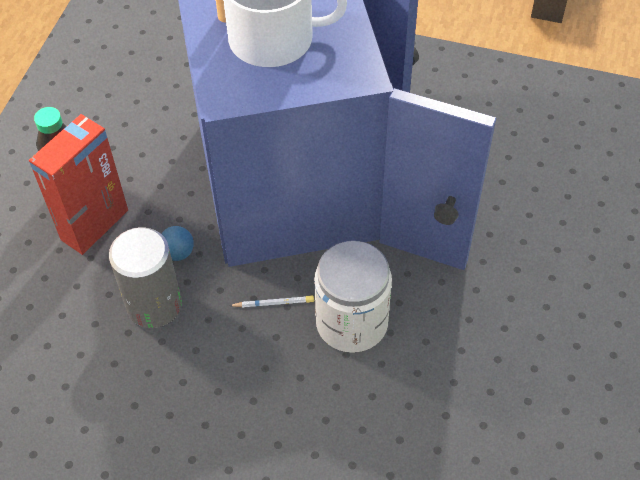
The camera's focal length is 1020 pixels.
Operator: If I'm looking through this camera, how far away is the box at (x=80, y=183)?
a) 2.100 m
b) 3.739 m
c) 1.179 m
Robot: c)
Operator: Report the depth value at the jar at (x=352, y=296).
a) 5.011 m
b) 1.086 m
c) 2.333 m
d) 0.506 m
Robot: b)
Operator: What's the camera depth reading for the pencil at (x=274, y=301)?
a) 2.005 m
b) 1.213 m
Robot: b)
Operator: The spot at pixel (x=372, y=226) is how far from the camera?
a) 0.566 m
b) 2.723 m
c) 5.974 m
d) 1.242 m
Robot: d)
